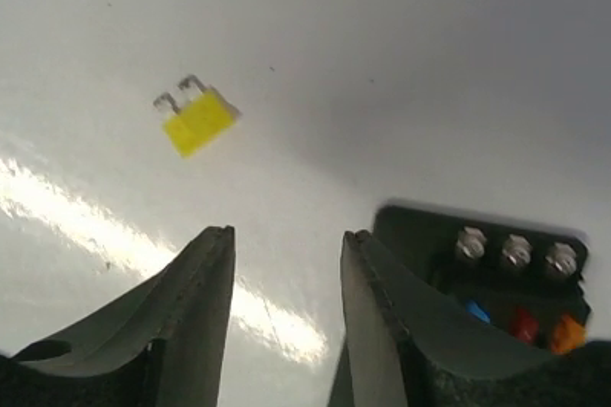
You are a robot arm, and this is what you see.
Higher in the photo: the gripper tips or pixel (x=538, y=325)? the gripper tips
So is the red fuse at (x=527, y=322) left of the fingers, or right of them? right
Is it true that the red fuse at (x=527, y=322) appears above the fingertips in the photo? no
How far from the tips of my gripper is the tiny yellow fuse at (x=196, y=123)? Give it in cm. approximately 5.1cm
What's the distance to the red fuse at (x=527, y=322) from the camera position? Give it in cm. approximately 17.9cm
